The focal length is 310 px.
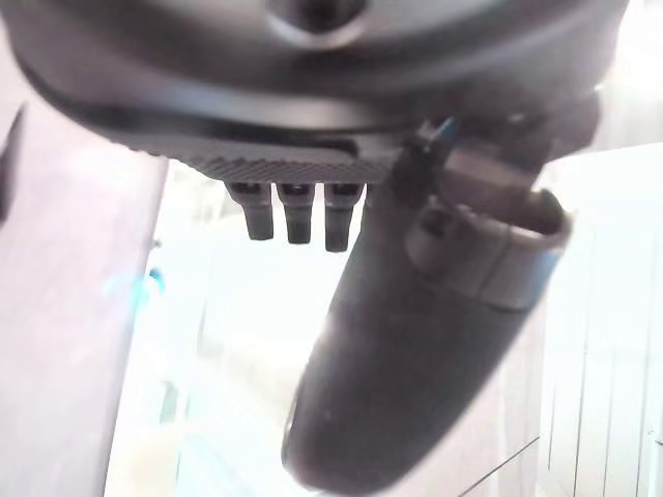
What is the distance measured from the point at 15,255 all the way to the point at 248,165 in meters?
0.353

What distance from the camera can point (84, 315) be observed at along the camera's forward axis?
320 mm

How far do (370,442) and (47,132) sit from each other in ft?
1.334

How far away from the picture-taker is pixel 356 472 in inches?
3.26

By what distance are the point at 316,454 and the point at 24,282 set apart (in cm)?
35.5

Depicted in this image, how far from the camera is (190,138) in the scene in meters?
0.060

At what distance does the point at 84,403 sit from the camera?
1.034 ft

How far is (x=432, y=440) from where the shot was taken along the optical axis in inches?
2.89

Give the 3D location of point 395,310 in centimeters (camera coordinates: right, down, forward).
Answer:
(1.3, 1.0, 6.3)

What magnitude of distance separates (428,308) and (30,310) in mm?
386

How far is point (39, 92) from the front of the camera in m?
0.057

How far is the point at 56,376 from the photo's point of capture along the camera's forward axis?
303mm

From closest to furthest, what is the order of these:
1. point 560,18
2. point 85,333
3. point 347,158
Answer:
point 560,18, point 347,158, point 85,333

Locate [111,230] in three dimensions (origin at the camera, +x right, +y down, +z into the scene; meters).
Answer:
(-0.241, -0.032, 0.338)

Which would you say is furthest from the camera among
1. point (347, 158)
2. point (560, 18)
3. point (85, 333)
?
point (85, 333)

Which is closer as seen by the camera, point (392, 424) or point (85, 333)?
point (392, 424)

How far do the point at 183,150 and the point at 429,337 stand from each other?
0.204 ft

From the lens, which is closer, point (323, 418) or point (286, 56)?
point (286, 56)

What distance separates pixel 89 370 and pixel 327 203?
337 millimetres

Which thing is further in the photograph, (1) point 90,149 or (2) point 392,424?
(1) point 90,149

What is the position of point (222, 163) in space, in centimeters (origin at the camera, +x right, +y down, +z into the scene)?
(-2.4, -2.1, 6.8)

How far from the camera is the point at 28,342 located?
0.955ft

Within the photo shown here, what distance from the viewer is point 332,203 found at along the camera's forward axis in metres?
0.136
